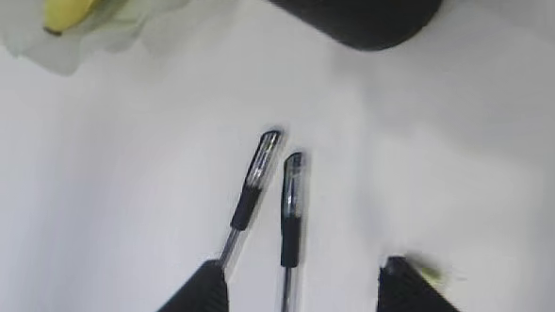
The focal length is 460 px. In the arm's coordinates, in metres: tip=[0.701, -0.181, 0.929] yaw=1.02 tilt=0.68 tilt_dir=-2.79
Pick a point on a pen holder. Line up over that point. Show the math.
Pen holder: pixel (371, 8)
Going straight down, the gripper lands at: (437, 217)
Gap right in the picture ≈ -0.015 m
Gap up in the picture ≈ 0.095 m
Picture right, in the arm's axes = (cos(yaw), sin(yaw)) = (cos(1.02), sin(1.02)) = (0.523, 0.852)
Picture up, in the arm's axes = (-sin(yaw), cos(yaw)) = (-0.852, 0.523)
Move = gap right × picture right + gap up × picture up = -0.015 × (0.523, 0.852) + 0.095 × (-0.852, 0.523) = (-0.089, 0.037) m
New position = tip + move = (0.701, -0.181) + (-0.089, 0.037) = (0.612, -0.144) m
Distance to move = √((-0.089)² + 0.037²) = 0.096 m
Already lined up (within 0.02 m)? 0.096 ≥ 0.02, so no
